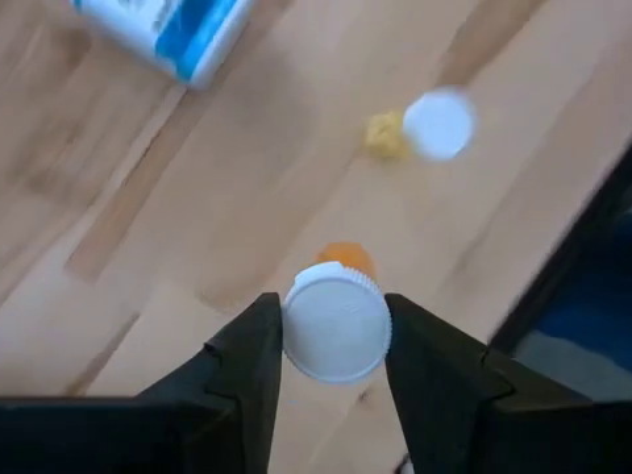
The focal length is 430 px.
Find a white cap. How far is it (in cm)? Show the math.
Position in the image: (439, 119)
Opposite edges: (420, 97), (461, 149)
Apparent size = sqrt((461 - 420)**2 + (149 - 97)**2) = 66 px
Physical size ~ 2.6 cm
Depth = focal length * physical size / apparent size = 430 * 2.6 / 66 = 16.9 cm
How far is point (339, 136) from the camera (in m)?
0.224
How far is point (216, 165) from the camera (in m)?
0.213
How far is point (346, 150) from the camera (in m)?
0.226
